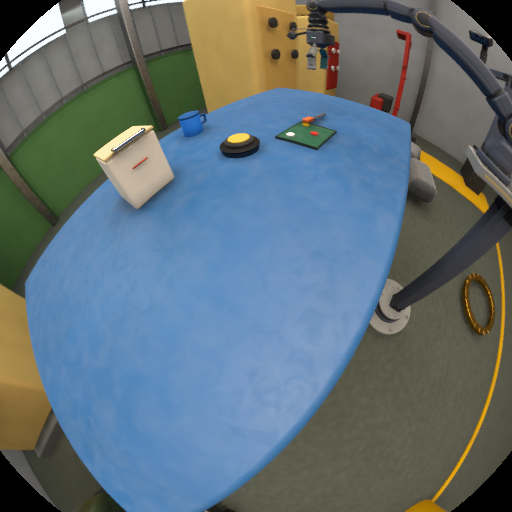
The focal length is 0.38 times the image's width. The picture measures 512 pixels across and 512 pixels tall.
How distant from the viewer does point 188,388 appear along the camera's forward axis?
19.5 cm

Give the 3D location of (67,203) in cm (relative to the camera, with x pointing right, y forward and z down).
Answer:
(-323.2, 211.1, -90.0)

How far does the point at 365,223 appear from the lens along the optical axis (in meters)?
0.295

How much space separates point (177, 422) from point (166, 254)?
258 mm

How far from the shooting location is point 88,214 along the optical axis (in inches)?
16.05

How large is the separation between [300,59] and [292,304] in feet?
10.027

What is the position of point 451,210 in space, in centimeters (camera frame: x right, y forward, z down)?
(217.6, 132.6, -50.6)

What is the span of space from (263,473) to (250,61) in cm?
264.5

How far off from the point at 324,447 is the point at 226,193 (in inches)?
49.48

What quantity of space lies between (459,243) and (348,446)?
112.9 cm

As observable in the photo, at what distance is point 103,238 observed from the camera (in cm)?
34.4

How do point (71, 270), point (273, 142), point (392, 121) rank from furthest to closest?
point (392, 121), point (273, 142), point (71, 270)

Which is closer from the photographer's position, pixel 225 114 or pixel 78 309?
pixel 78 309

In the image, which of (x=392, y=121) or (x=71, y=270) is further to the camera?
(x=392, y=121)

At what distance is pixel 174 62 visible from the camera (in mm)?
2118

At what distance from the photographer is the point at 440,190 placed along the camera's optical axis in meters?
1.486

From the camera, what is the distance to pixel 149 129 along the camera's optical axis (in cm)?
28.5

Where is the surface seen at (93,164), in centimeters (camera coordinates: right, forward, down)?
(-277.8, 222.4, -156.4)

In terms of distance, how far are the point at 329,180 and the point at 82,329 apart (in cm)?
56.7

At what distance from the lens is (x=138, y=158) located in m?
0.303

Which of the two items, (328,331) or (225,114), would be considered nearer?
(328,331)

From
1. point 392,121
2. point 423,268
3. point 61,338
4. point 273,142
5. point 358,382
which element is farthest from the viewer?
point 423,268

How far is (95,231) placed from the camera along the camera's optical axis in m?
0.362
